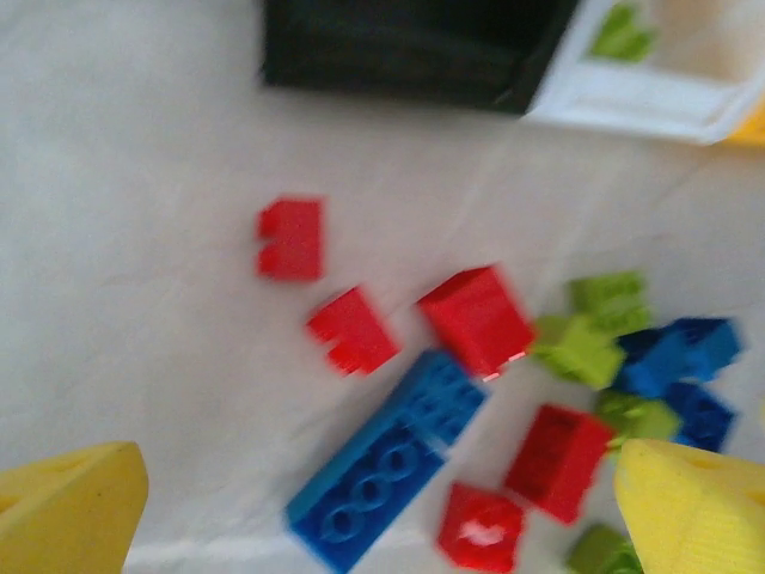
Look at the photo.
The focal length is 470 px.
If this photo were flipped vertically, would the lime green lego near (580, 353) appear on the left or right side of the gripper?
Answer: Right.
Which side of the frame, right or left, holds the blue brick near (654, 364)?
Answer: Right.
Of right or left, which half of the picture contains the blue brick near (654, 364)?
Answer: Right.
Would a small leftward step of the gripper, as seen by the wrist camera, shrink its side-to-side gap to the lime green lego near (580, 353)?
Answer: No.
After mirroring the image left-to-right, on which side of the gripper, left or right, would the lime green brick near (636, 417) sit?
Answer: Left.
